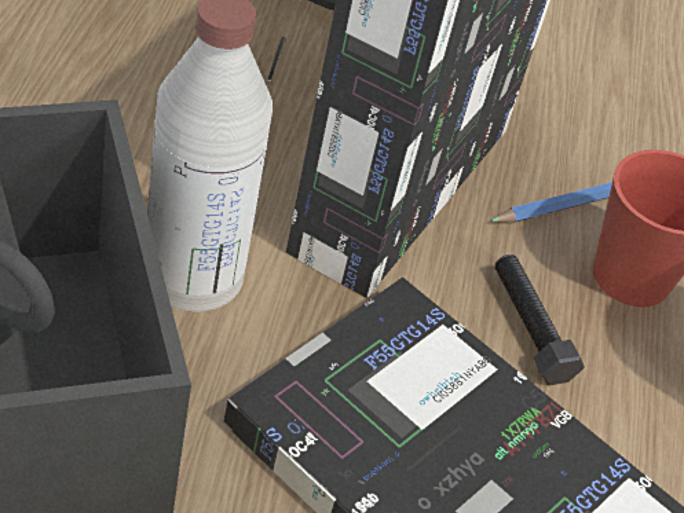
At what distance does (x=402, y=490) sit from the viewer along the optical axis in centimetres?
73.0

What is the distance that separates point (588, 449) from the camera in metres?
0.77

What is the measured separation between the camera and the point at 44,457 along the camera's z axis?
644mm

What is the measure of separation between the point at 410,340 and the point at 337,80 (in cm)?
16.0

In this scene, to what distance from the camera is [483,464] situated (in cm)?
75.0

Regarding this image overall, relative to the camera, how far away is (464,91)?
0.81 meters

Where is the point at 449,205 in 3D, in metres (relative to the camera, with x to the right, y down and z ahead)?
(0.072, -0.034, 0.917)

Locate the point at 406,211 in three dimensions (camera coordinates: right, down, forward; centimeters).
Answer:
(3.9, -2.7, 82.7)

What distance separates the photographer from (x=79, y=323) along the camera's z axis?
79.4 cm

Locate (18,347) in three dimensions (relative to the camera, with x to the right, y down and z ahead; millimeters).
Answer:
(-185, 52, 775)

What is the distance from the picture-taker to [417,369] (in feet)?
2.58

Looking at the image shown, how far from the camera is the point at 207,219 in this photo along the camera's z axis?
2.494 feet

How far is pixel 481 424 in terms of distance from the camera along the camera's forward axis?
0.77m
